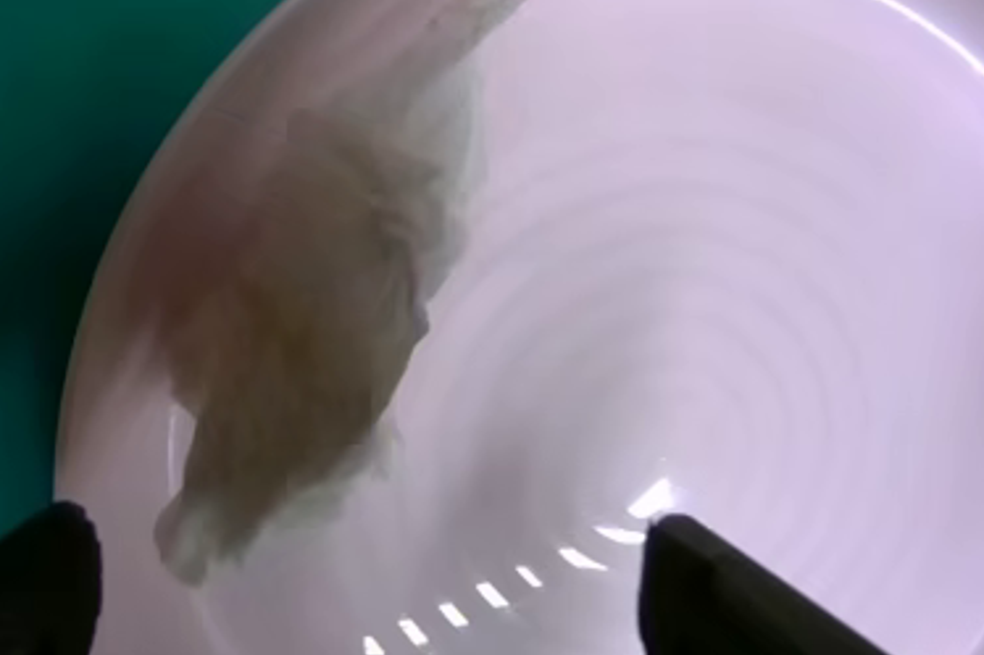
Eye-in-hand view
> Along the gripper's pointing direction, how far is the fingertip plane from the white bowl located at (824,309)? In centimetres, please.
About 5.1 centimetres, forward only.
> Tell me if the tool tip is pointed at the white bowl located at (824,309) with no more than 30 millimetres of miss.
no
